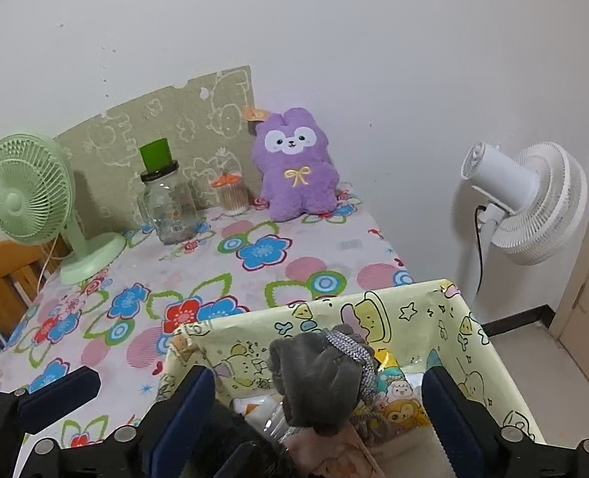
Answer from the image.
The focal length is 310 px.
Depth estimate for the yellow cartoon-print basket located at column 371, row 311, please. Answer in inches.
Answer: approx. 7.7 in
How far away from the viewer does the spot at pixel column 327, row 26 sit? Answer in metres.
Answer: approx. 0.513 m
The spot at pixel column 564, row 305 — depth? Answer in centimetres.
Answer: approx. 86.9 cm
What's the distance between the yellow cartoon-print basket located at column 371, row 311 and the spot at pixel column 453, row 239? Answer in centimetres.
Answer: approx. 69.4 cm
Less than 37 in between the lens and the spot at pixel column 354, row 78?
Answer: yep
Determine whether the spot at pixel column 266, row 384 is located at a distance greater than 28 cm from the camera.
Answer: nope
